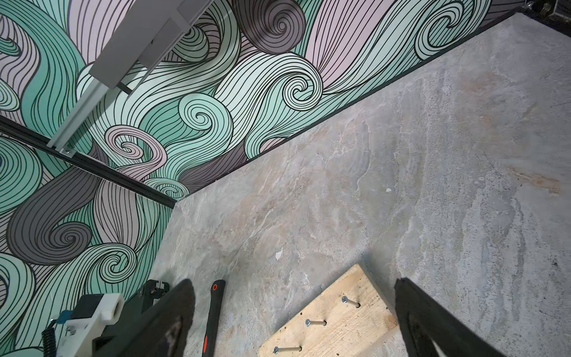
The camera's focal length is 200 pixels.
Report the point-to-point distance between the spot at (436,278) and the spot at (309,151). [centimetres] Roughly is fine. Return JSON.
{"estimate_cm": 35}
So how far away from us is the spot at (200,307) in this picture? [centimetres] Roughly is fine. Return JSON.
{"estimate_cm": 47}
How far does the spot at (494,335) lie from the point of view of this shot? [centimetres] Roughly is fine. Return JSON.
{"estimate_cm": 21}
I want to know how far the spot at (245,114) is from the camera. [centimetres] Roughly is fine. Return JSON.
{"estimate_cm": 59}
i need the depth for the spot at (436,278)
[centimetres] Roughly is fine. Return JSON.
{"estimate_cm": 26}
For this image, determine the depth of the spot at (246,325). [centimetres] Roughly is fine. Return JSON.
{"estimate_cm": 38}
